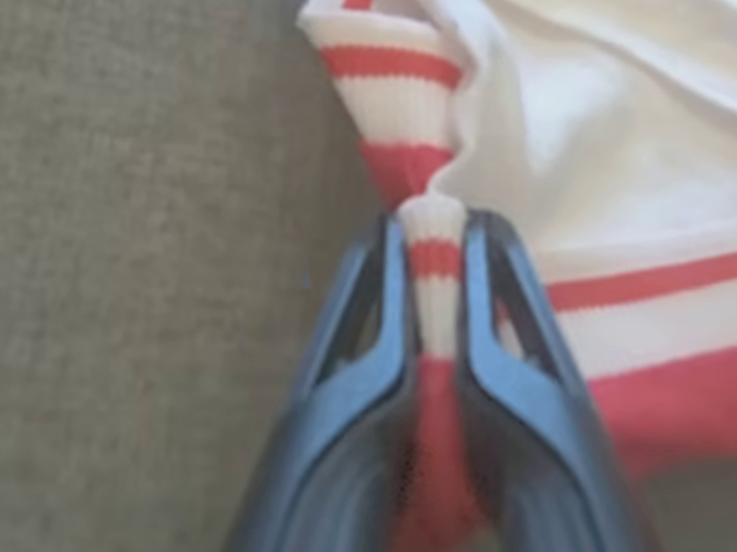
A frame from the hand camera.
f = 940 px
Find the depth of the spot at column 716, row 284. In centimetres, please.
12.8 centimetres
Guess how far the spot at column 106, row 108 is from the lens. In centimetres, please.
12.8 centimetres
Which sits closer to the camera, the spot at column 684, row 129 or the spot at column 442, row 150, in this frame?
the spot at column 442, row 150
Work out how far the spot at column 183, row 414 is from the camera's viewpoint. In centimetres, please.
11.8 centimetres
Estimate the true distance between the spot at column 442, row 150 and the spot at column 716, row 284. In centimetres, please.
4.6 centimetres
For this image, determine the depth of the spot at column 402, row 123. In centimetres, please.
11.3 centimetres
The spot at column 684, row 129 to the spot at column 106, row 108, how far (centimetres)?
8.3 centimetres
